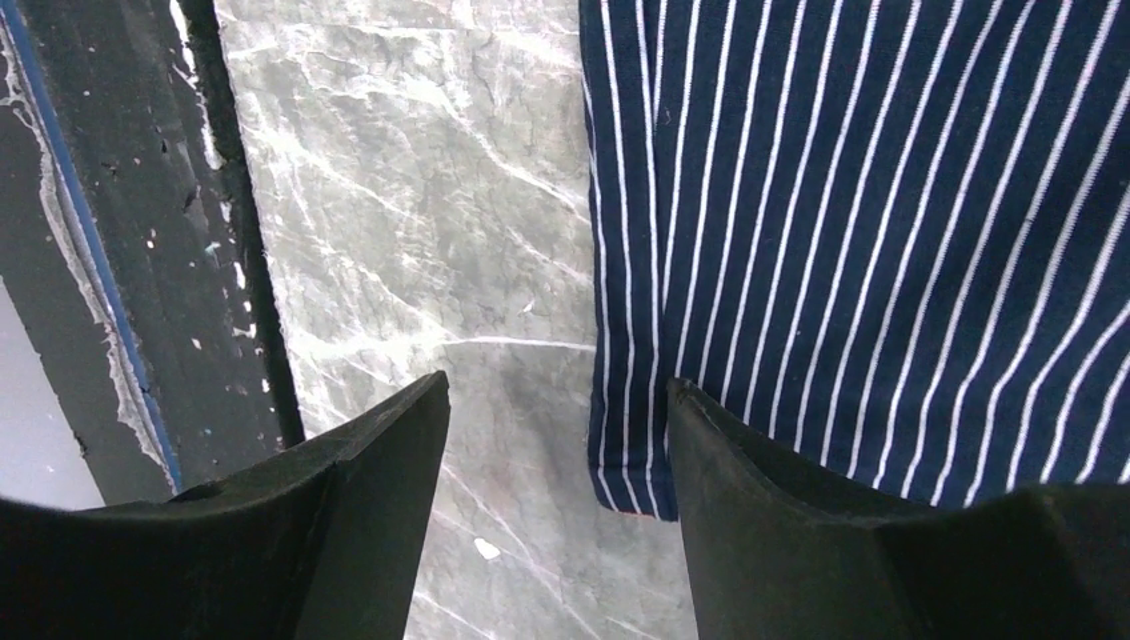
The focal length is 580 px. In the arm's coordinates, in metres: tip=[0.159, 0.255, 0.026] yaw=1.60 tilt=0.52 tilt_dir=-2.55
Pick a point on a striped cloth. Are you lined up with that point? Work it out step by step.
Striped cloth: at (861, 196)
Going straight down, the gripper lands at: (574, 357)
Gap right in the picture ≈ 0.066 m
Gap up in the picture ≈ 0.052 m
Picture right, in the arm's axes = (cos(yaw), sin(yaw)) = (cos(1.60), sin(1.60)) = (-0.029, 1.000)
Picture up, in the arm's axes = (-sin(yaw), cos(yaw)) = (-1.000, -0.029)
Move = gap right × picture right + gap up × picture up = 0.066 × (-0.029, 1.000) + 0.052 × (-1.000, -0.029) = (-0.054, 0.064) m
Goal = tip + move = (0.159, 0.255) + (-0.054, 0.064) = (0.105, 0.319) m
Length of the move = √((-0.054)² + 0.064²) = 0.084 m
Lined up (within 0.02 m)? 0.084 ≥ 0.02, so no
